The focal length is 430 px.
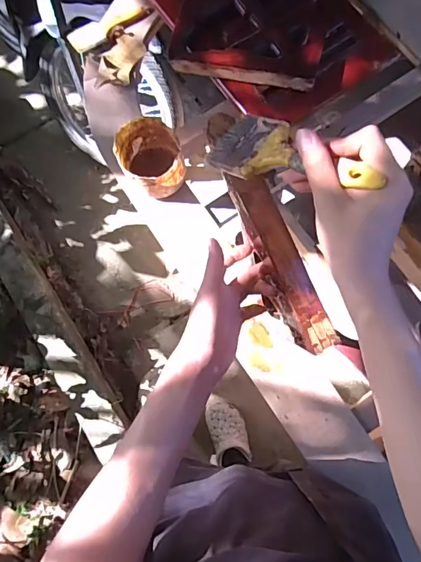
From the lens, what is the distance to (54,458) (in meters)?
1.38

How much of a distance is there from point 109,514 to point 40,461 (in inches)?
46.11

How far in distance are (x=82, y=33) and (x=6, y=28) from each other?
2.049ft

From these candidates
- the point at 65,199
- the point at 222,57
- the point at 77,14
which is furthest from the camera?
the point at 65,199

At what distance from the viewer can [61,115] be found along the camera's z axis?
1.57m

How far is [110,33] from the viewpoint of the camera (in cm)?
92.7

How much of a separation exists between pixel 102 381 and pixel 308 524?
108.3 cm

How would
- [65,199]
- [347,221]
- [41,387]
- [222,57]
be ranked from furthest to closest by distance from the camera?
[65,199] > [41,387] > [222,57] > [347,221]

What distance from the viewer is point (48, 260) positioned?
1614mm

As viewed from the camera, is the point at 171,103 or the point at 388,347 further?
the point at 171,103

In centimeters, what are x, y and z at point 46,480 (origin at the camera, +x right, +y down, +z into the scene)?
(-52.4, 63.5, 137.5)

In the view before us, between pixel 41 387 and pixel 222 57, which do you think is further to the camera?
pixel 41 387

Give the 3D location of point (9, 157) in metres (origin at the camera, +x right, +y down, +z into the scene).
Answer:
(-0.809, -0.499, 1.728)

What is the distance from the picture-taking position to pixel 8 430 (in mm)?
1423

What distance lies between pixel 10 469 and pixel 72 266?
2.352 feet

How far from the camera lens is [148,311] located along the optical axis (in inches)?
62.53

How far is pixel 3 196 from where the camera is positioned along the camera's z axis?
1.66m

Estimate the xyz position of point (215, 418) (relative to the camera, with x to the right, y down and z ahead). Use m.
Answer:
(0.016, 0.458, 1.434)

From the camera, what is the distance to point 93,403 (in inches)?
54.95

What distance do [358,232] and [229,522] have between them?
1.139 feet

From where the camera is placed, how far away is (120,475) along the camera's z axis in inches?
16.11

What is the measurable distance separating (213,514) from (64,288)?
1246 millimetres

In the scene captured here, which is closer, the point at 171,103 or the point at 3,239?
the point at 171,103
